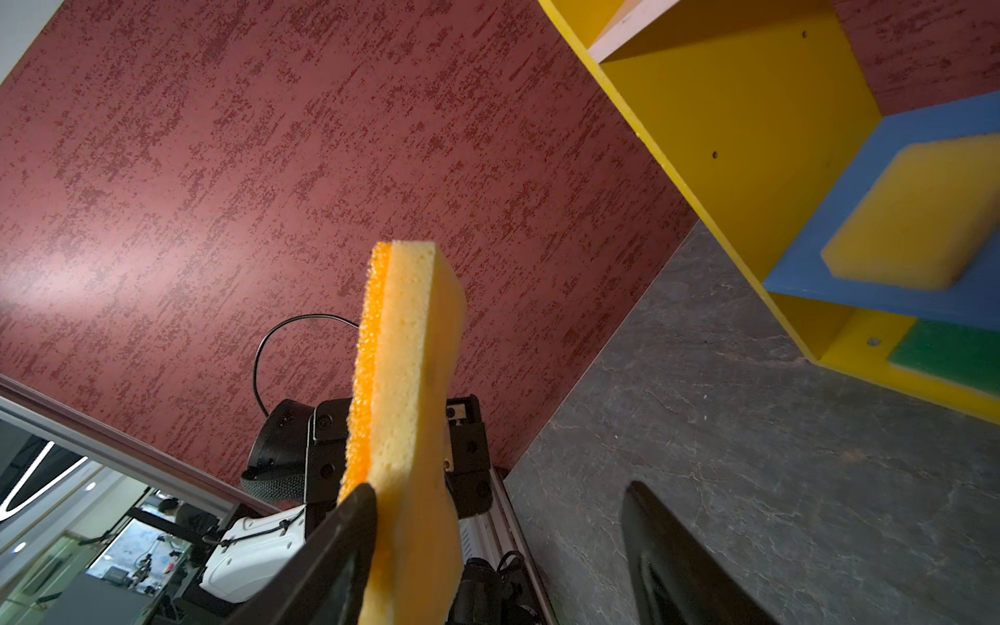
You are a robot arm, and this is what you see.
In the eye-in-hand camera, how far vertically is the yellow sponge near <904, 237> from the gripper's approach line (mm)? 15 mm up
Is the yellow sponge near <904, 237> still farther away than 100 mm along the line the tool tip is pointing? Yep
The gripper needs to line up with the yellow sponge near <904, 237>; what side-to-side move does that take (mm)? 296 mm right
